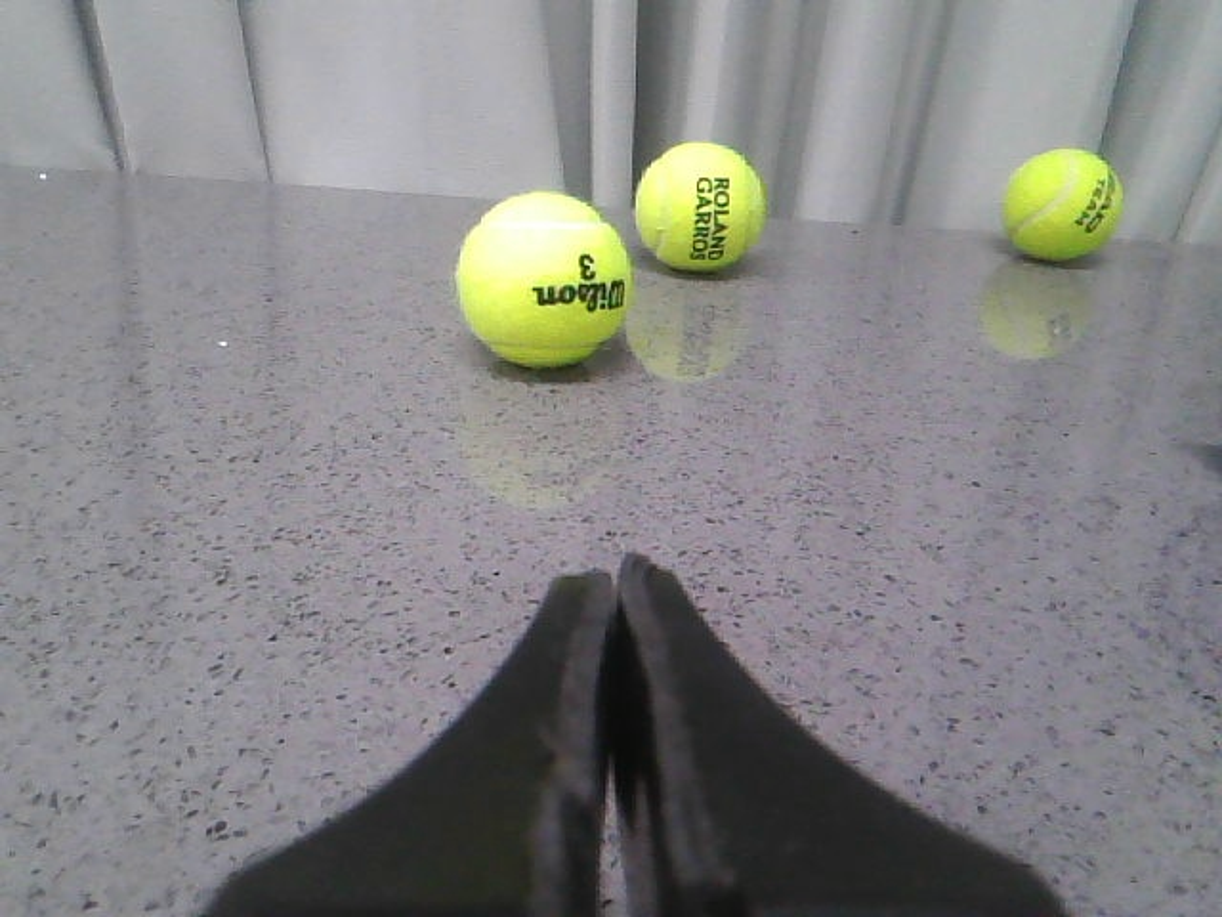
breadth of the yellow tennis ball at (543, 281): 64 millimetres
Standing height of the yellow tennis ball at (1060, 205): 58 millimetres
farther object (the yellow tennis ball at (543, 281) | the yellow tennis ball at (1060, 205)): the yellow tennis ball at (1060, 205)
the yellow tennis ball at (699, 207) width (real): 64 millimetres
